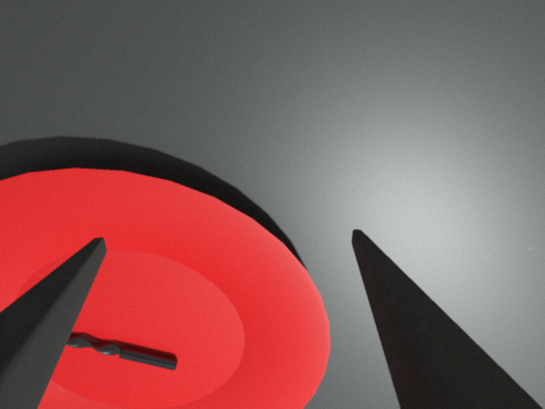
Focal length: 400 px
How far into the scene is point [211, 299], counting from the camera? Give it in mm.
228 mm
Is the plate at [166, 294] more than 180 mm from where the picture was taken?
yes
depth of point [41, 169]
Give it in mm.
190 mm
Given point [324, 186] and point [61, 5], return the one closer to the camera.
point [61, 5]
What distance separates point [1, 118] from the camera? Give it in mm.
178 mm
For this image, determine the depth of point [128, 96]. Give it in mm.
174 mm
Depth to point [306, 97], please. Give it in mm.
176 mm
